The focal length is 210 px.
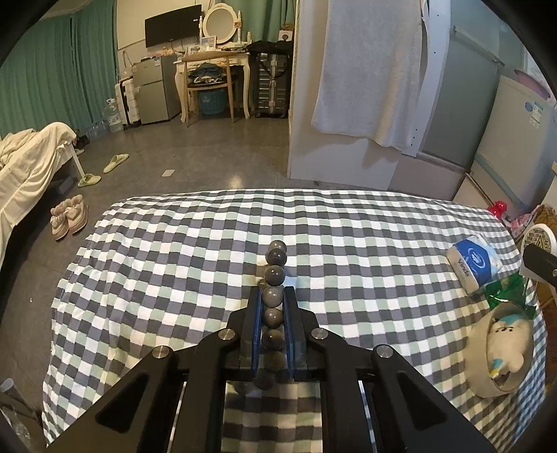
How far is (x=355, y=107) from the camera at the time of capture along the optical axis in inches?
29.87

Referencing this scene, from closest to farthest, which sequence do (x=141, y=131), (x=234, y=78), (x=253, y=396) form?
(x=253, y=396) → (x=234, y=78) → (x=141, y=131)

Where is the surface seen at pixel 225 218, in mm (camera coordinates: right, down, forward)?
(-39, -18, 182)

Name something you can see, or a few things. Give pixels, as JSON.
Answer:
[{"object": "bead bracelet", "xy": [274, 275]}]

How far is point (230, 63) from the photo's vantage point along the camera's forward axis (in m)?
1.41

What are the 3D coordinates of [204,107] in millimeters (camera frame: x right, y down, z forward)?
(-706, -1408, 1913)

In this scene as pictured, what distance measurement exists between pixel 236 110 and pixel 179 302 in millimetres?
2202

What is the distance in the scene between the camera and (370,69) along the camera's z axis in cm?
61.2

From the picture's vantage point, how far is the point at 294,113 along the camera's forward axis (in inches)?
33.26

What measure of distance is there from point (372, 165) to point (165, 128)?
194.8 cm

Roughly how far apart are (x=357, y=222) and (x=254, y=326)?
14.1cm

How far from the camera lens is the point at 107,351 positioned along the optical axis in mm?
97

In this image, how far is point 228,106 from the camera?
74.83 inches

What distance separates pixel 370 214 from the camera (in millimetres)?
191

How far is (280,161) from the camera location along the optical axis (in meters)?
1.27

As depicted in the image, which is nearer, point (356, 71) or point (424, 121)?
point (356, 71)

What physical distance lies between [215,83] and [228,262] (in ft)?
6.41
